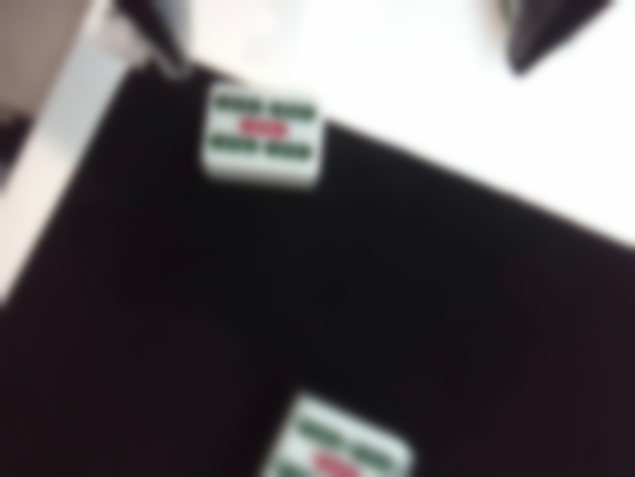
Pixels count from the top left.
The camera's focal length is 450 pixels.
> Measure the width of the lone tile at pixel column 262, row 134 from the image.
4.4 centimetres
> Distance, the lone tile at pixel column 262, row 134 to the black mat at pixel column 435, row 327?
10.5 centimetres
